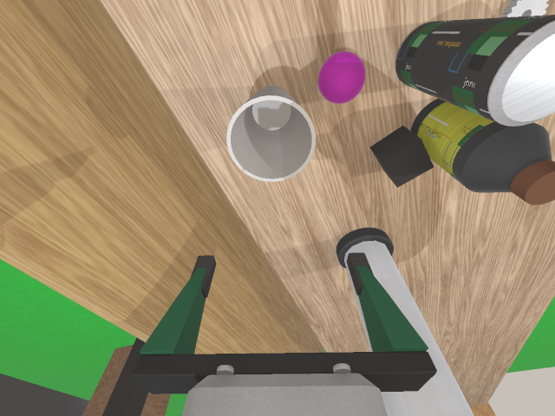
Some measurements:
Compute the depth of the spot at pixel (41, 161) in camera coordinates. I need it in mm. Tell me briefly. 276 mm, roughly.
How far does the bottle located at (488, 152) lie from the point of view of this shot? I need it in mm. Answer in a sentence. That's 182 mm.
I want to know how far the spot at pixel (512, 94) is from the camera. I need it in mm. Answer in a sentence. The spot at pixel (512, 94) sits about 127 mm away.
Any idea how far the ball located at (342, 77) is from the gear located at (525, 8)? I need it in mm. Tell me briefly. About 171 mm, straight-line.
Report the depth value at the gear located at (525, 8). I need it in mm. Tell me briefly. 201 mm.
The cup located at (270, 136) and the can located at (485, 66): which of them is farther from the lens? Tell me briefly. The cup.
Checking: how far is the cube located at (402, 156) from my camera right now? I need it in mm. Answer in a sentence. The camera is 248 mm from the cube located at (402, 156).
